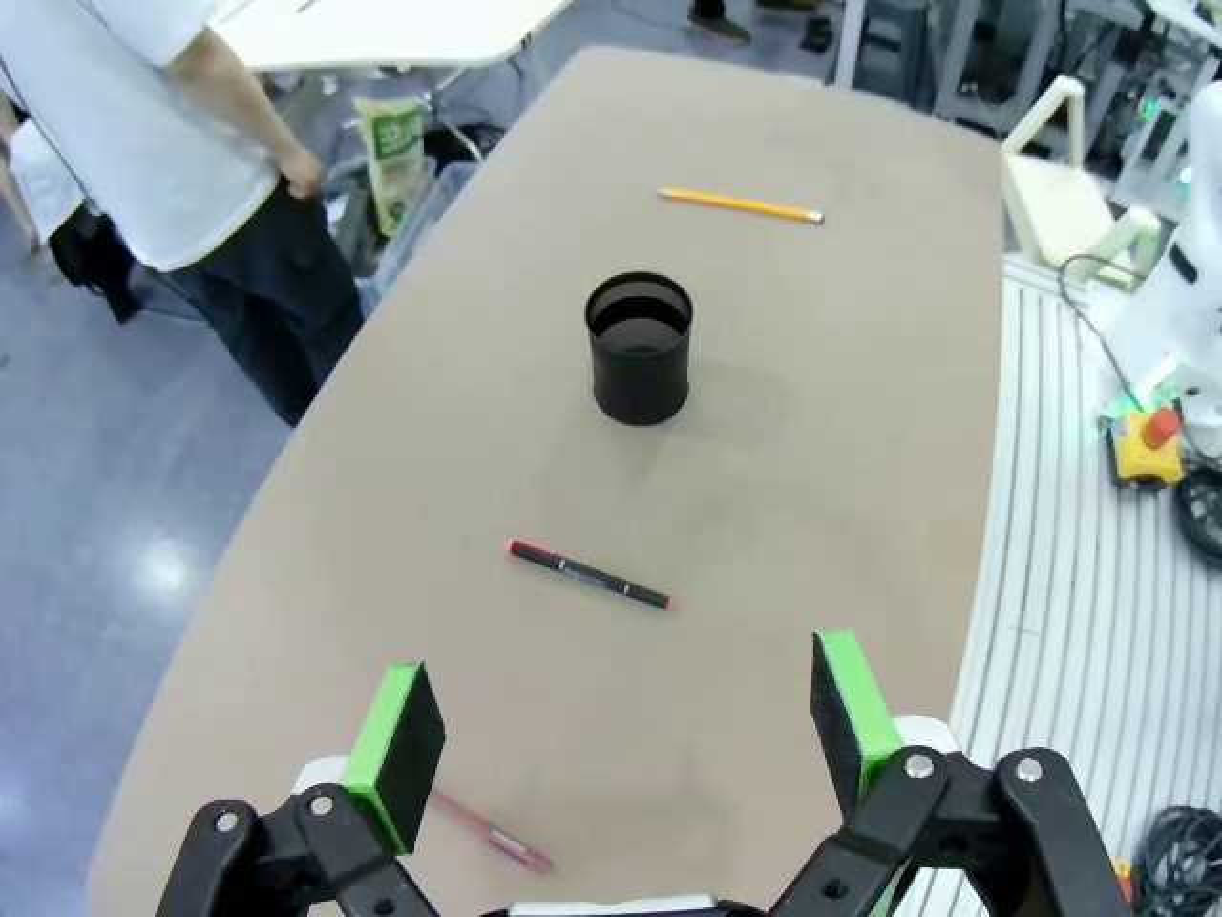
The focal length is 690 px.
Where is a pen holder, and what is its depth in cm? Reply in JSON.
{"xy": [638, 316], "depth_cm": 55.9}
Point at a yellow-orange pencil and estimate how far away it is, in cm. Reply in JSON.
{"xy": [669, 191], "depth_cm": 70.9}
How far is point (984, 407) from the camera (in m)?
0.575
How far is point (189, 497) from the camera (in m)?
1.677
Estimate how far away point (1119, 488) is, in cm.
67.6
